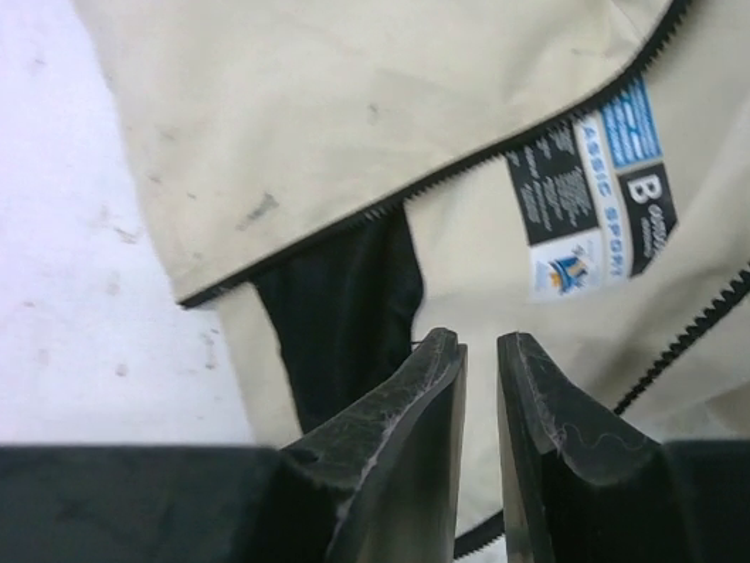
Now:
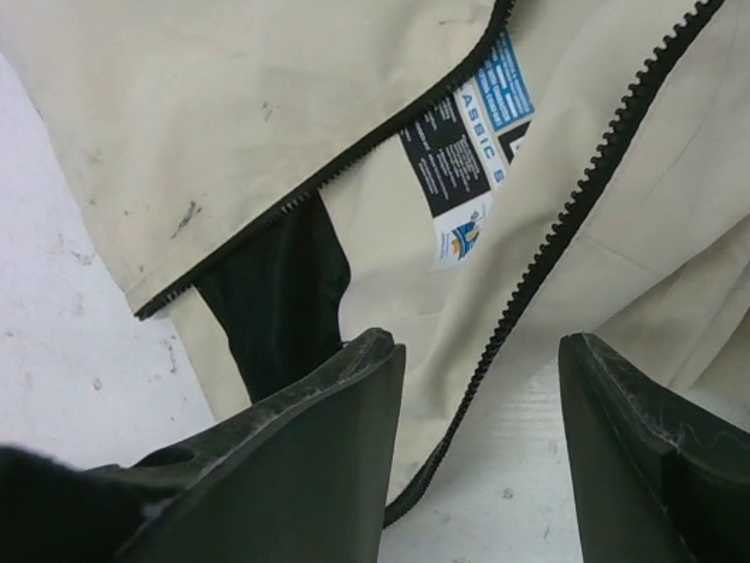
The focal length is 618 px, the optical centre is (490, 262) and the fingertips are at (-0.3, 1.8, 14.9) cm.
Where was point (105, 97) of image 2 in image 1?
[195, 74]
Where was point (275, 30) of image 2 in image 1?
[400, 34]
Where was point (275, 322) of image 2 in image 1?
[340, 333]
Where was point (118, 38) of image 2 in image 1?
[223, 18]
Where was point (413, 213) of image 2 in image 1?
[507, 239]
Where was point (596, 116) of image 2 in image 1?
out of view
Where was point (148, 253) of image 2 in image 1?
[208, 240]
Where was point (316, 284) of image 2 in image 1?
[385, 299]
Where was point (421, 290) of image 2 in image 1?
[509, 320]
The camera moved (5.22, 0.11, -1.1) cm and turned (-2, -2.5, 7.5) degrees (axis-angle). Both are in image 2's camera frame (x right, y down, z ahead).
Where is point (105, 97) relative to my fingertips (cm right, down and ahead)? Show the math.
Same point in image 1: (195, 74)
Lens distortion: small
Without the rotation = (195, 74) rotated by (2, 2.5, -7.5) degrees = (202, 93)
Disparity in x = 202 - 105 = 97 px
Pixels from centre = 202 - 490 = -288 px
Depth = (focal length · move right - pixels from centre · move ahead) / disparity = (618 · 5.22 - (-288) · (-1.1)) / 97 = (3225.96 - 316.8) / 97 = 2909.16 / 97 = 30.0 cm
Right of the camera ≈ -18.9 cm
Down from the camera ≈ -8.2 cm
From the fingertips = (right, down, depth) - fingertips = (-18.9, -8.2, 30.0) - (-0.3, 1.8, 14.9) = (-18.6, -10.0, 15.1) cm
Would closing now pinch that exact spot? no
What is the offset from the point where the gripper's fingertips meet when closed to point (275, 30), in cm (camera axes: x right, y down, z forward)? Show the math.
Same point in image 1: (400, 34)
Lens distortion: small
Without the rotation = (400, 34) rotated by (2, 2.5, -7.5) degrees = (396, 23)
Disparity in x = 396 - 275 = 121 px
Pixels from centre = 396 - 490 = -94 px
Depth = (focal length · move right - pixels from centre · move ahead) / disparity = (618 · 5.22 - (-94) · (-1.1)) / 121 = (3225.96 - 103.4) / 121 = 3122.56 / 121 = 25.8 cm
Right of the camera = (x - centre x) · depth / focal length = (275 - 490) · 25.8 / 618 = -9.0 cm
Down from the camera = (y - centre y) · depth / focal length = (30 - 262) · 25.8 / 618 = -9.7 cm
From the fingertips = (right, down, depth) - fingertips = (-9.0, -9.7, 25.8) - (-0.3, 1.8, 14.9) = (-8.7, -11.5, 10.9) cm
Would closing now pinch that exact spot? no
